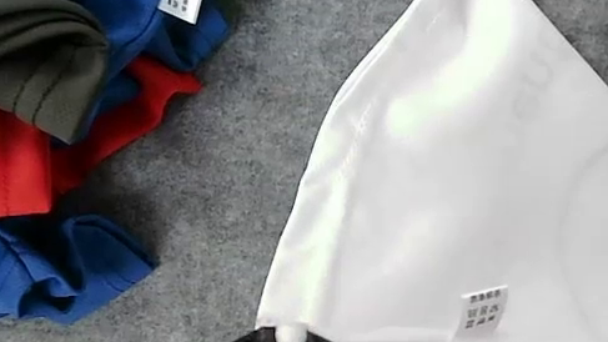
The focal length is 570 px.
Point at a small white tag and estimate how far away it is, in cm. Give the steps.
Pixel: (485, 312)
Endpoints: (463, 308), (501, 315)
Size in the image = sqrt((501 - 463)^2 + (315 - 308)^2) = 39 px
Physical size ≈ 1.5 cm
Depth = focal length * physical size / size in the image = 570 * 1.5 / 39 = 21.9 cm
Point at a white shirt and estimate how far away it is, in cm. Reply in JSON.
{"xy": [516, 224], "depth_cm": 21.8}
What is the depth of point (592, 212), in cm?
21.9
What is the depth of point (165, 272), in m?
0.251
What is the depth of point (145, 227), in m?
0.250
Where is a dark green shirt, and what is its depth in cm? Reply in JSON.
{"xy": [4, 41], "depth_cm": 16.1}
